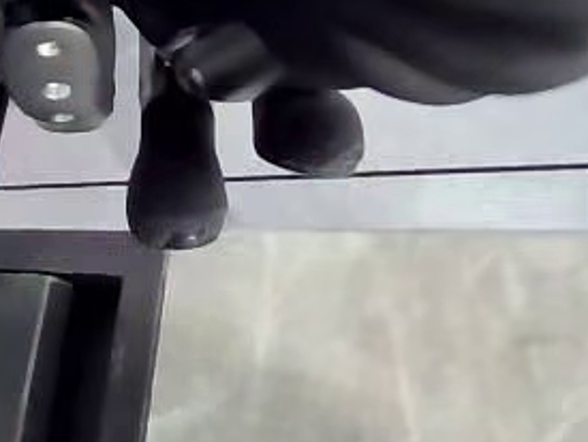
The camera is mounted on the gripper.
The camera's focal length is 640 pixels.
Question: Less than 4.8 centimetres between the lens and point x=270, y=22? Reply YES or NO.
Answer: NO

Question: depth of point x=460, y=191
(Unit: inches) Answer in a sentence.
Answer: Along the camera's viewing axis, point x=460, y=191 is 26.0 inches out.

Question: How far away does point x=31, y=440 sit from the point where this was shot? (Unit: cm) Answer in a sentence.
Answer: Point x=31, y=440 is at a depth of 20.1 centimetres.

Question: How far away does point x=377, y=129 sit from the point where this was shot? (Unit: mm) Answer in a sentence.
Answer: From the viewpoint of this photo, point x=377, y=129 is 699 millimetres away.

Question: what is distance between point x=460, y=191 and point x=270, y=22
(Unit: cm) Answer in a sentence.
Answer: The actual distance between point x=460, y=191 and point x=270, y=22 is close to 59.5 centimetres.

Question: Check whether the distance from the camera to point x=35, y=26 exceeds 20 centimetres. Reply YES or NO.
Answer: NO

